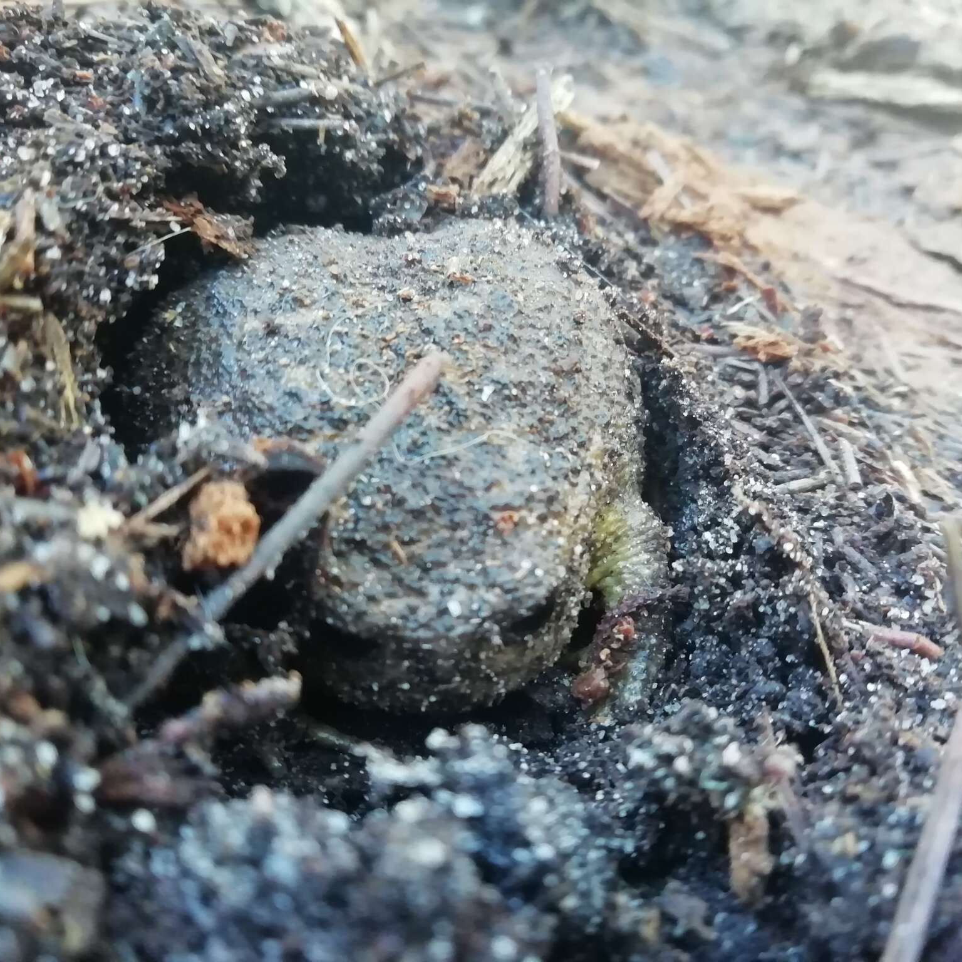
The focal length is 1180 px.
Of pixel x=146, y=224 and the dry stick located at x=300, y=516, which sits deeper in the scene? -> pixel x=146, y=224
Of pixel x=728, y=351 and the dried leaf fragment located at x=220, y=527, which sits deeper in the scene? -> pixel x=728, y=351
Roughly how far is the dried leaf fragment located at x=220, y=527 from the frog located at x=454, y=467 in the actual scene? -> approximately 2.2cm
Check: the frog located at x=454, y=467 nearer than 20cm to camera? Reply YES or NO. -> YES
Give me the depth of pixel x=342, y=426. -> approximately 9.8cm
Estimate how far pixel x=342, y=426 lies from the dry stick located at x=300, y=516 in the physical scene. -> approximately 1.5cm
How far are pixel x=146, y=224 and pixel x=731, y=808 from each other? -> approximately 7.0cm
